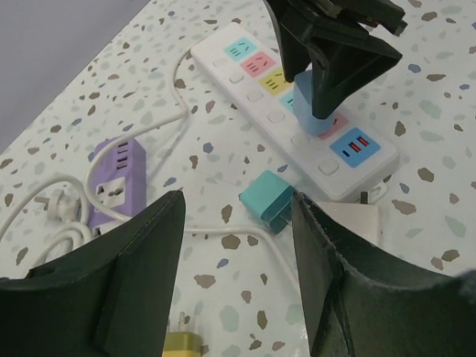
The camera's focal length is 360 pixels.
Question: If pixel rows were numbered from the bottom of the photo upward, which of the blue plug @ column 265, row 199 or the yellow plug @ column 182, row 343 would sit on a higher-numbered row?
Answer: the blue plug

Question: If I nudge the white power strip @ column 347, row 159 closer to the blue plug @ column 265, row 199, which way does it travel in the photo, right or left?
Answer: left

Question: Suppose a hand passes sideways just in front of the lens, blocking the white power strip @ column 347, row 159 earlier than the blue plug @ column 265, row 199. From which side, right or left, did it enter?
Answer: right

